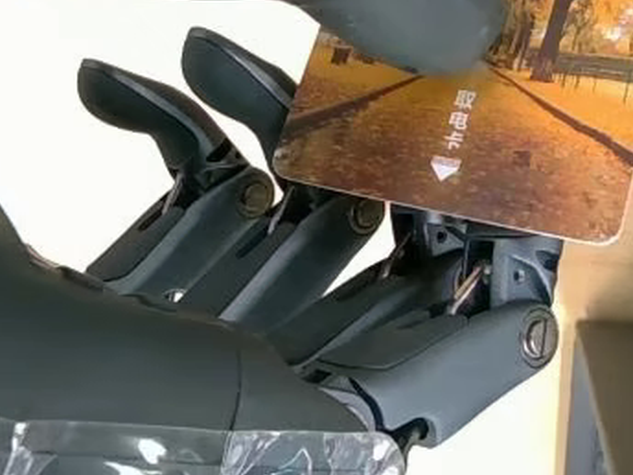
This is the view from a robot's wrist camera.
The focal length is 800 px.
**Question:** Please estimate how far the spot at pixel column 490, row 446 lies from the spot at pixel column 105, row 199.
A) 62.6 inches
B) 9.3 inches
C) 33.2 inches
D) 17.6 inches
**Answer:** B) 9.3 inches

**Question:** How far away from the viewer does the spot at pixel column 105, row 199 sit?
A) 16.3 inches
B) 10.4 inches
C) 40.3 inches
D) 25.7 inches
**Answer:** A) 16.3 inches

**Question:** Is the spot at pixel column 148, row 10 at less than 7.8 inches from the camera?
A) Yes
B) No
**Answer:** B) No

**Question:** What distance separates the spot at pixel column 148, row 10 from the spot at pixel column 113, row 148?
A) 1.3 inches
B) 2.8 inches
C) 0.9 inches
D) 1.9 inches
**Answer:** B) 2.8 inches

